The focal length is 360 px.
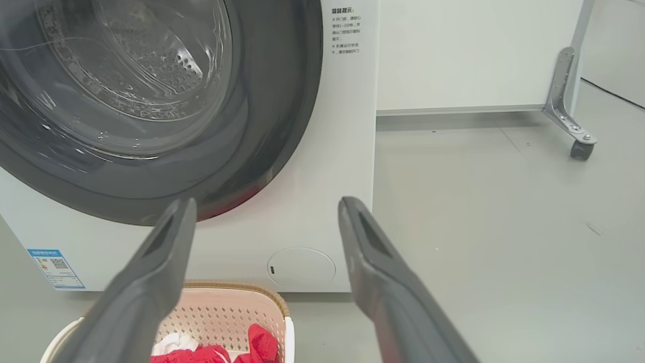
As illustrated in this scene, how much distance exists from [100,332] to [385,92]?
1.07 m

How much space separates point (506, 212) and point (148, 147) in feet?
2.46

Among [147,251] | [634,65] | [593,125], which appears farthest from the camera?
[634,65]

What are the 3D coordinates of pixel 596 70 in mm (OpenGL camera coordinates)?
(1066, 432, -1546)

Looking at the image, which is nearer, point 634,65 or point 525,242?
point 525,242

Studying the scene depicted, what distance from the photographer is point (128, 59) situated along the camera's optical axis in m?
0.44

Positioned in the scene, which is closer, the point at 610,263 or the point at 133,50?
the point at 133,50

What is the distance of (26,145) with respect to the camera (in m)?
0.44

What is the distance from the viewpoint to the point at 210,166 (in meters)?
0.45

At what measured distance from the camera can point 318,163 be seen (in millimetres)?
479

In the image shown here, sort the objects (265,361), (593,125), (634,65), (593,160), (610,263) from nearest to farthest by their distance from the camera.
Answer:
1. (265,361)
2. (610,263)
3. (593,160)
4. (593,125)
5. (634,65)

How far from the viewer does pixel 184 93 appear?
0.45 m

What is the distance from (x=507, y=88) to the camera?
1084 millimetres

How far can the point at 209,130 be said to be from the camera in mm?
437

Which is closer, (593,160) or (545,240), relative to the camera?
(545,240)

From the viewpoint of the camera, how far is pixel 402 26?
0.98m

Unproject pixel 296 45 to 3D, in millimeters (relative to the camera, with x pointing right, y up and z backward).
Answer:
(-28, 138, -375)

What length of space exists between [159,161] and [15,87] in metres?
0.20

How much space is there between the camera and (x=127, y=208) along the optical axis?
0.47 meters

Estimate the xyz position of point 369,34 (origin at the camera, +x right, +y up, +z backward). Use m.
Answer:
(0.048, 0.153, -0.396)

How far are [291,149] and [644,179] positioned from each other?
3.056 feet

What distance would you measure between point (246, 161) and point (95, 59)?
23.2 cm

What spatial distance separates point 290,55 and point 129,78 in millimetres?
225
